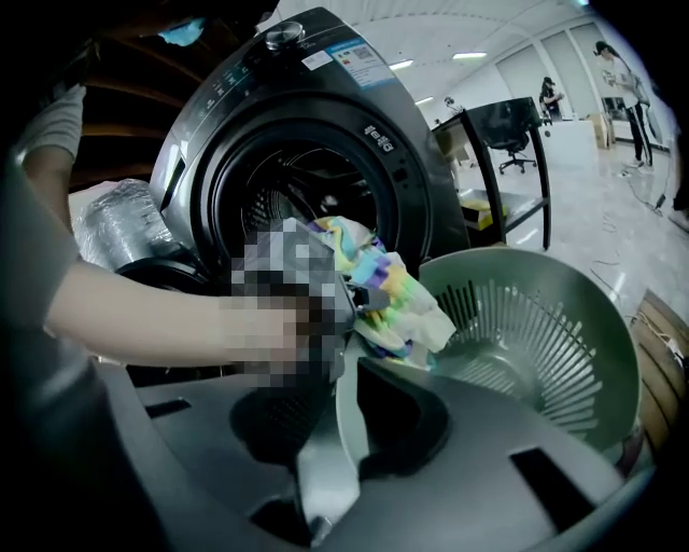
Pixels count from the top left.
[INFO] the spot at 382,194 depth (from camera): 25.1 centimeters
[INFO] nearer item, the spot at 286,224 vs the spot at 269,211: the spot at 286,224
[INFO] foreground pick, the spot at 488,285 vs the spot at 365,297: the spot at 365,297
